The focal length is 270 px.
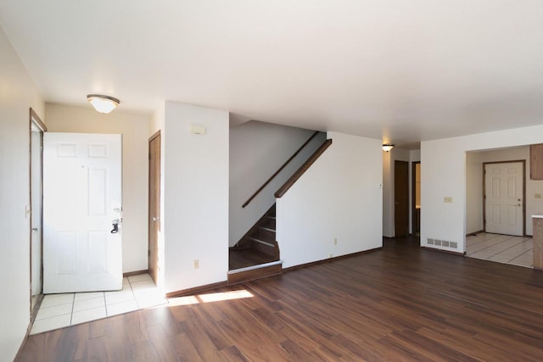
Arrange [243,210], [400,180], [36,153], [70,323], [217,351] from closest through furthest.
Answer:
1. [217,351]
2. [70,323]
3. [36,153]
4. [243,210]
5. [400,180]

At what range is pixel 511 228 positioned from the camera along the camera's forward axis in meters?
7.29

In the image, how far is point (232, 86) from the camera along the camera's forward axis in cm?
275

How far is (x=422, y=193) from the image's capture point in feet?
19.9

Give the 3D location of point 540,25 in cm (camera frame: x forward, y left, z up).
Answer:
(165, -163, 95)

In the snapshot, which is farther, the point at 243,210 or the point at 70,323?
the point at 243,210

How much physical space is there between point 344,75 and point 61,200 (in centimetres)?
356

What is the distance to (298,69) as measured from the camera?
2297mm

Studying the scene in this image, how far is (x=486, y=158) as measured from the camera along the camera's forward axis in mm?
7645

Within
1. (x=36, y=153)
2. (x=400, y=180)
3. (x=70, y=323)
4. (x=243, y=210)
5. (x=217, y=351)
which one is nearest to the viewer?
(x=217, y=351)

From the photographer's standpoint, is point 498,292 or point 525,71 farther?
point 498,292

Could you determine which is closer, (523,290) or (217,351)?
(217,351)

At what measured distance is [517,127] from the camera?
15.0 feet

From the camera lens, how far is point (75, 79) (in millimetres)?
2584

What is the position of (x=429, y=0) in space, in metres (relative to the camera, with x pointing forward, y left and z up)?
(1.43, -0.84, 0.95)

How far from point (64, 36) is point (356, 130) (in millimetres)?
4292

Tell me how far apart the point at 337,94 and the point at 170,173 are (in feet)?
7.04

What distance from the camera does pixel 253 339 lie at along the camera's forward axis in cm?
242

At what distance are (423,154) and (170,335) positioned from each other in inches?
233

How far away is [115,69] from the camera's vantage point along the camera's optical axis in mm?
2336

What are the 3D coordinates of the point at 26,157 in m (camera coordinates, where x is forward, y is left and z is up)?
(2.46, 2.22, 0.22)

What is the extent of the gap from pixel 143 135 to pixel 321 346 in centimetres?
357

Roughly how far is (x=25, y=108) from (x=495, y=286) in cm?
579
